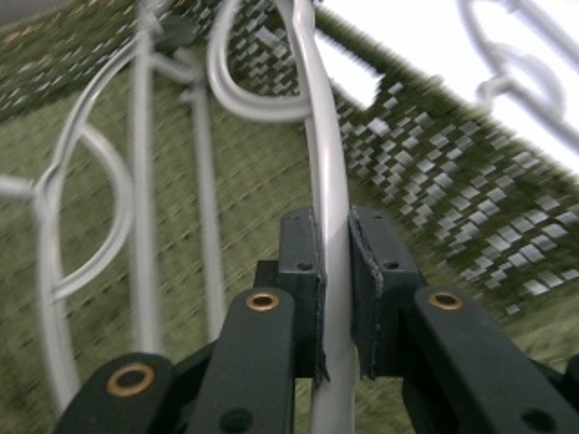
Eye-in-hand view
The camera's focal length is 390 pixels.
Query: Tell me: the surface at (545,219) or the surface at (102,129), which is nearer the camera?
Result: surface at (545,219)
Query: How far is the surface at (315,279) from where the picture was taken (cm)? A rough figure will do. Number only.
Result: 8
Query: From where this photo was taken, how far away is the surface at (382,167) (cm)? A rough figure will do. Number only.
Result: 27
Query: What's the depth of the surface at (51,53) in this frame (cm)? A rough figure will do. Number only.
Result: 31
